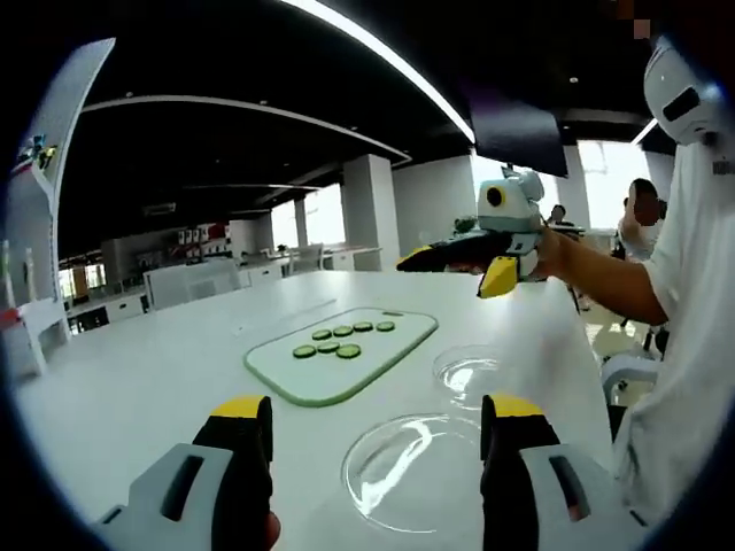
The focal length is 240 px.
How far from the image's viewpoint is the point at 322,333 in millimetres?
377

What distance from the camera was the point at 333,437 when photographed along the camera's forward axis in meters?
0.17

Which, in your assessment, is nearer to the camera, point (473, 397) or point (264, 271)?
point (473, 397)

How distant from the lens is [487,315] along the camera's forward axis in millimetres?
405

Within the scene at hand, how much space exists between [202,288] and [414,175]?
513.6cm

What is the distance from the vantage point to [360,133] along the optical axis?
3316mm

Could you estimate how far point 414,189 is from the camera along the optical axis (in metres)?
5.17

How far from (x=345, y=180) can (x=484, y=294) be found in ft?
16.45

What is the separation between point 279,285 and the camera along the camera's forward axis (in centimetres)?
98.9

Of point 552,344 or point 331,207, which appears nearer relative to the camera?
point 552,344

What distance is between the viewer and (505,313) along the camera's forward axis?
0.40 metres

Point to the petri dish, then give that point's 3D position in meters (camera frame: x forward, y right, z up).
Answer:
[414,472], at (0.124, 0.026, -0.129)

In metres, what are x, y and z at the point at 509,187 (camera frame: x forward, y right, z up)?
(0.238, 0.157, 0.107)

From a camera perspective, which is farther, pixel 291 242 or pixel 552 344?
pixel 291 242

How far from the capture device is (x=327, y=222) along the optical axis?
551.5 cm

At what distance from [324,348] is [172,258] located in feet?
20.89

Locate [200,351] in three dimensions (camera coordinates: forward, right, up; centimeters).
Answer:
(32.9, -30.3, -12.5)

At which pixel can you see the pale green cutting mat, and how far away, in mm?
[345, 356], 295 mm

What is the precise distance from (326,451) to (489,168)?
16.786ft

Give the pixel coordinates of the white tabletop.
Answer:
[138,379]
